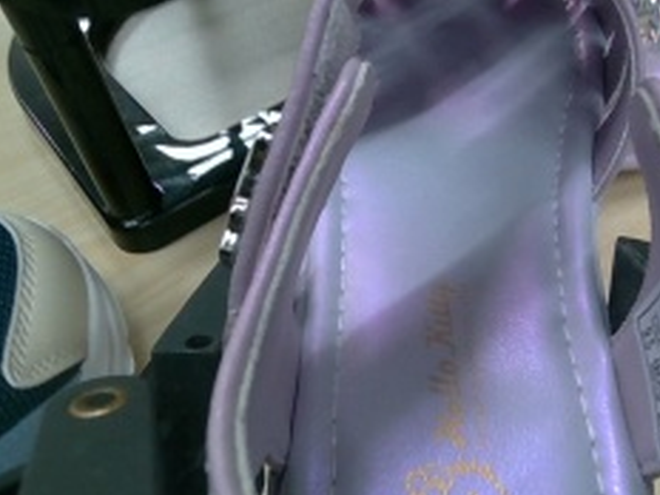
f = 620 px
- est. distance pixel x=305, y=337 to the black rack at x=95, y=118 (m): 0.13
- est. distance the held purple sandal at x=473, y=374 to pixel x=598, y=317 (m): 0.02
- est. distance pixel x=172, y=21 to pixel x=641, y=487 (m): 0.31
